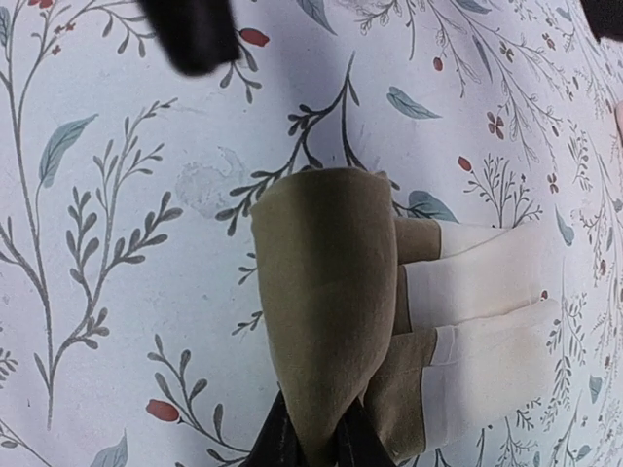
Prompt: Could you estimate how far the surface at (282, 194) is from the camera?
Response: 77 mm.

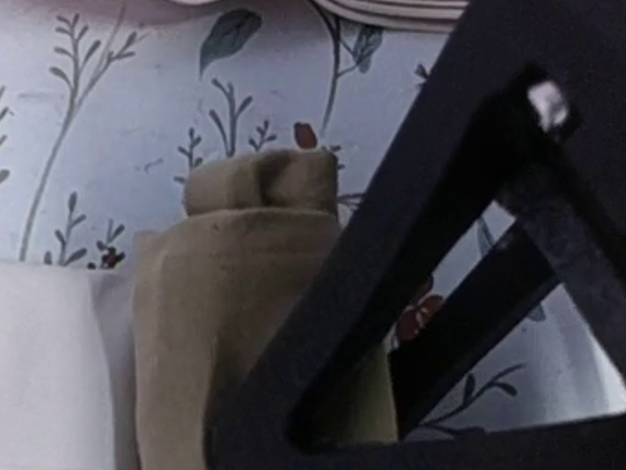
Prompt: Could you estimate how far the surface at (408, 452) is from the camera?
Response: 64 mm.

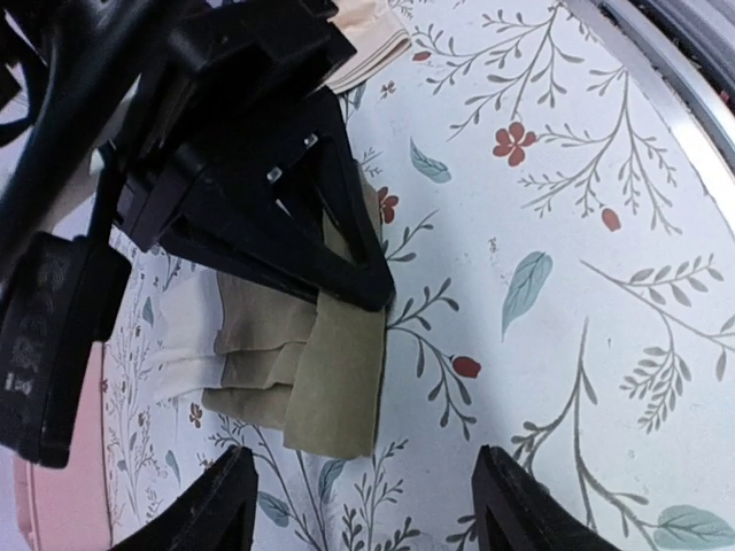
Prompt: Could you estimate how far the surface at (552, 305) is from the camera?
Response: 116 mm.

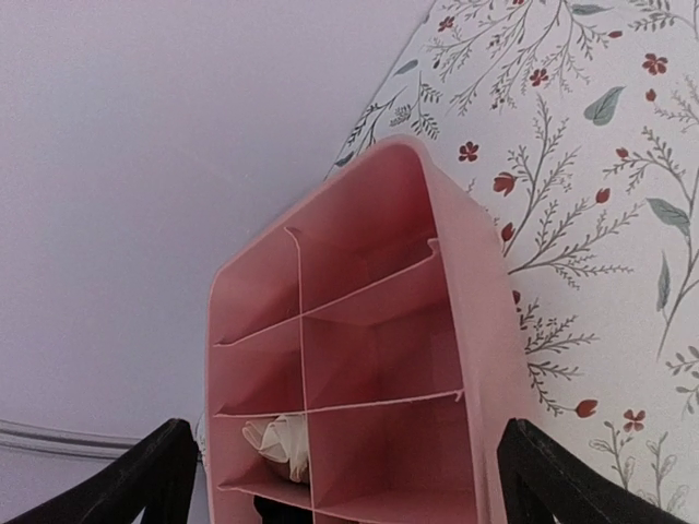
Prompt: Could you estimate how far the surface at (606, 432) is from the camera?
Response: 137 mm.

